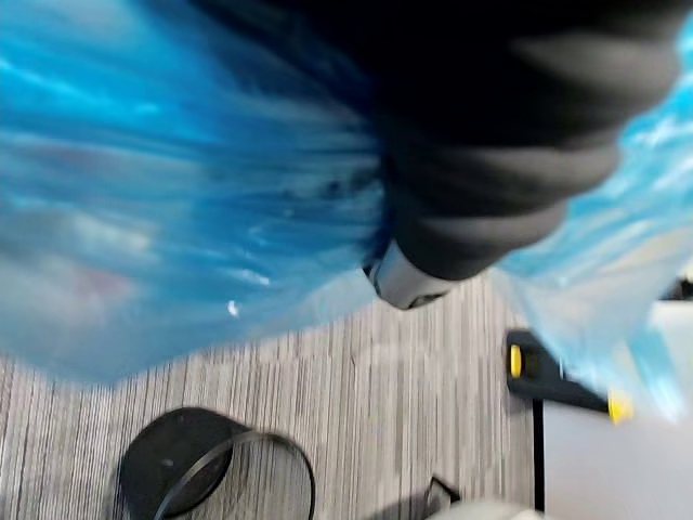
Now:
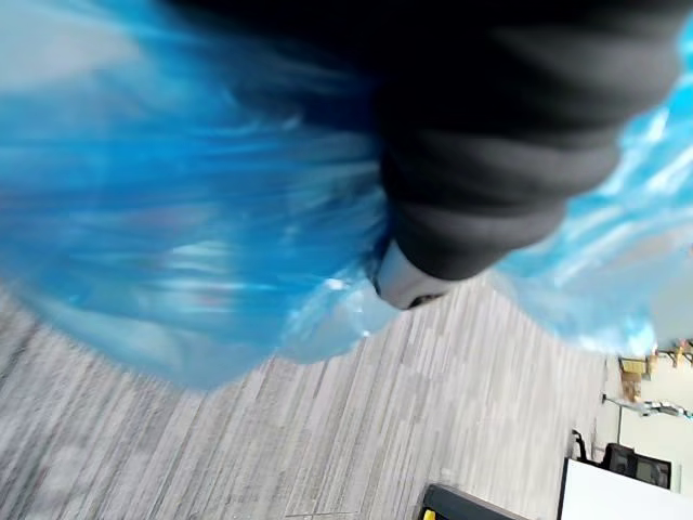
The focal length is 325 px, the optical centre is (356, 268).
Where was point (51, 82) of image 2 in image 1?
out of view
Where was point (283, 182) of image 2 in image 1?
moved
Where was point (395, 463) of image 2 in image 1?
[473, 311]
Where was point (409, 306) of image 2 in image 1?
on the gripper
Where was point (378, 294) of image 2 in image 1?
on the gripper
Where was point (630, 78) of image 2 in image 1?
on the gripper
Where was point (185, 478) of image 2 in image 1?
[341, 327]
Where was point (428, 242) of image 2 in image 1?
on the gripper
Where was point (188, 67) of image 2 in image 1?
out of view
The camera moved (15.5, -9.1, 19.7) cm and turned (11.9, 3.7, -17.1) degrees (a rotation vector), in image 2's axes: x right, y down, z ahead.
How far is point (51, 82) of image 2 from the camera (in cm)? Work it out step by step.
Same point in image 1: out of view, so can't triangulate
Depth ~ 6.6 cm
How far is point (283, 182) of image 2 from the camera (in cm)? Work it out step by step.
Same point in image 1: it moved, so can't triangulate
Depth ~ 8.5 cm
